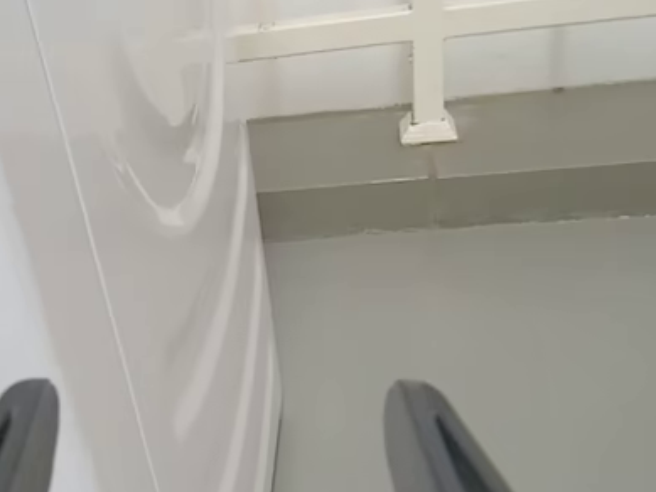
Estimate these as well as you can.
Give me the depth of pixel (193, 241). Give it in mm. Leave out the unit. 437
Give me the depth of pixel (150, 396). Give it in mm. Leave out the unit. 342
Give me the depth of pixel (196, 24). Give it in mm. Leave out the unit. 483
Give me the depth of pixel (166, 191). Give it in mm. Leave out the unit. 385
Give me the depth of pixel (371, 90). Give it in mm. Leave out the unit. 1121
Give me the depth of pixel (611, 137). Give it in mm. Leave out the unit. 1088
